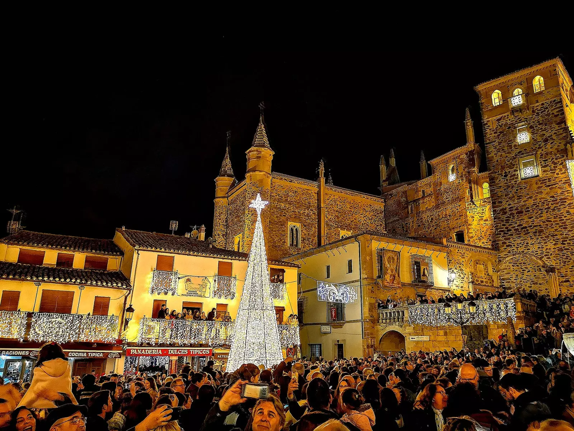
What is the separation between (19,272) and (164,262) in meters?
6.98

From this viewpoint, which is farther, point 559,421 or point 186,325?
point 186,325

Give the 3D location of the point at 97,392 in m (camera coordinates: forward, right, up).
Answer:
(5.41, -2.36, -2.20)

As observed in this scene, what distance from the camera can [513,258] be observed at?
28.8m

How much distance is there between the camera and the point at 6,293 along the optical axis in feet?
67.6

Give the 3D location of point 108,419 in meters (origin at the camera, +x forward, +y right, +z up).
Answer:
(5.37, -2.21, -2.52)

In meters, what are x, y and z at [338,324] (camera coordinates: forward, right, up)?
(28.42, 3.37, -7.13)

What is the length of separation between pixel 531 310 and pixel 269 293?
13.2 meters

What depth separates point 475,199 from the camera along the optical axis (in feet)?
113

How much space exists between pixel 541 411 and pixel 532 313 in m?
20.6

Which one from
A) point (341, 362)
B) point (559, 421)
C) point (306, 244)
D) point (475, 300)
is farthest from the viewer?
point (306, 244)

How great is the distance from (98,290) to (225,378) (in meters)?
15.1

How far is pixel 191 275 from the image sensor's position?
2502 centimetres

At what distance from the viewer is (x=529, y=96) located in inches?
1156

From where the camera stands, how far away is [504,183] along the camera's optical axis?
97.4 ft

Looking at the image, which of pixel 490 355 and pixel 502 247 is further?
pixel 502 247

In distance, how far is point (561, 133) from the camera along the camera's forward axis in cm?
2750

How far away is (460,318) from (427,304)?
2.28 metres

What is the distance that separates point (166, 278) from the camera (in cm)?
2395

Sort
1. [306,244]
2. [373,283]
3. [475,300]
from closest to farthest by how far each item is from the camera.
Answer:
1. [475,300]
2. [373,283]
3. [306,244]

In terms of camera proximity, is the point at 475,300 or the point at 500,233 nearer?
the point at 475,300

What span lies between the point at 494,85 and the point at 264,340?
1002 inches

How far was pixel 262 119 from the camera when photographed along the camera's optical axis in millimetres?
34344
